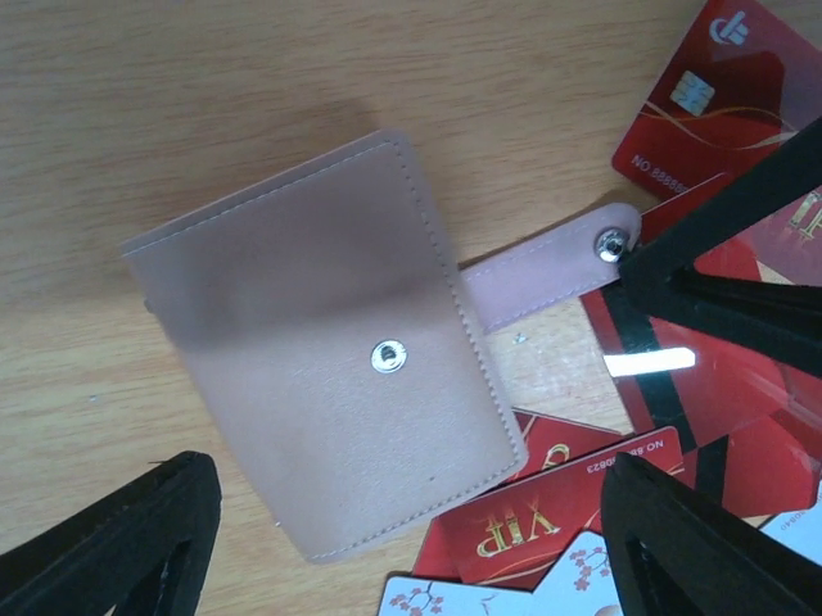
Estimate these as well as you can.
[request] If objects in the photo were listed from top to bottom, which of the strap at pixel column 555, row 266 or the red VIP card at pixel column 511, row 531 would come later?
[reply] The red VIP card.
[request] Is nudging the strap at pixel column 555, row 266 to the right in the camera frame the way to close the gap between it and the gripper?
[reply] No.
